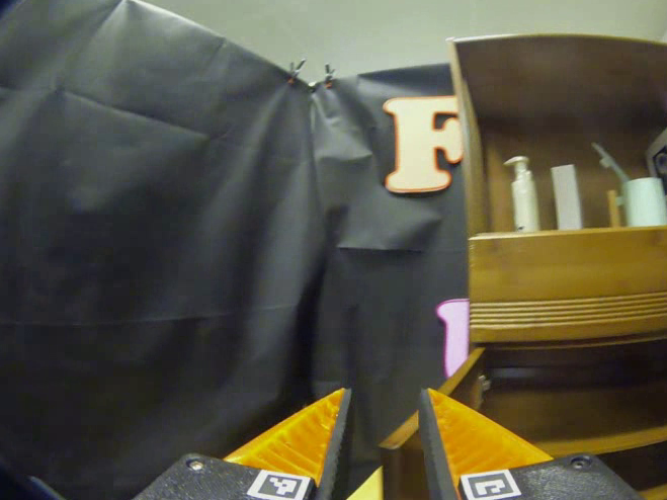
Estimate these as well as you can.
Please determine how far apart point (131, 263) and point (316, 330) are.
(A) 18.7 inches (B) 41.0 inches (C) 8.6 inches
(A) 18.7 inches
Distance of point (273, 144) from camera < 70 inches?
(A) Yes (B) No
(A) Yes
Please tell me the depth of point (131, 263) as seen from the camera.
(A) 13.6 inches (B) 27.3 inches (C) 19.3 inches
(C) 19.3 inches
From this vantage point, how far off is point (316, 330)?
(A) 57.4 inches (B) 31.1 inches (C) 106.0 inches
(B) 31.1 inches
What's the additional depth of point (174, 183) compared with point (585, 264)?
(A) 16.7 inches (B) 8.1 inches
(A) 16.7 inches
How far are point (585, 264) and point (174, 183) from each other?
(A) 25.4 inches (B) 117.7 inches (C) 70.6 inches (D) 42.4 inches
(A) 25.4 inches
